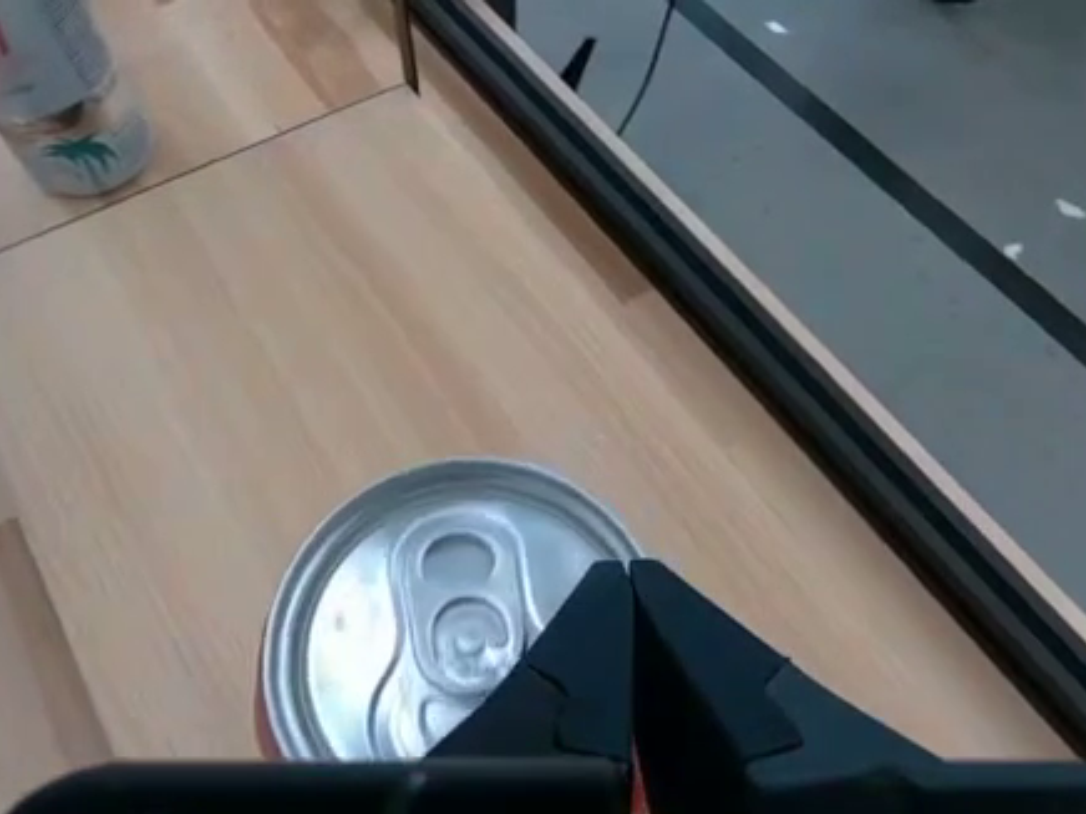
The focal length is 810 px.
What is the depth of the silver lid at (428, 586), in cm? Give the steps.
Real span ≈ 5.5 cm
Edge pixels: (274, 733), (547, 474)
Span in pixels = √((547 - 274)² + (733 - 474)²) = 376 px
Distance = focal length · real span / span in pixels = 810 · 5.5 / 376 = 11.8 cm
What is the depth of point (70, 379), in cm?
26.9
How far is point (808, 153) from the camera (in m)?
1.609
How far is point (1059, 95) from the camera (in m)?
1.708
